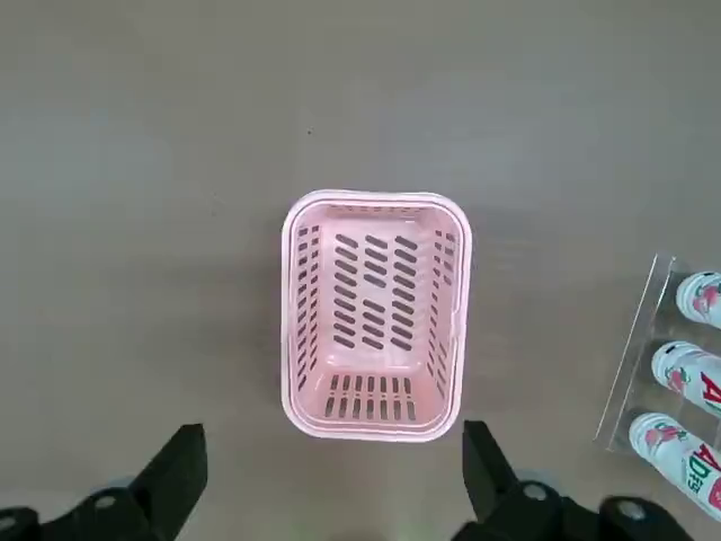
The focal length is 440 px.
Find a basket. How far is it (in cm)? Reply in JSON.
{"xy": [376, 264], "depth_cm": 61.0}
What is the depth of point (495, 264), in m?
0.61
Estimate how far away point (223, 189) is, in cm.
60.4
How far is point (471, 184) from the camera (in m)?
0.59
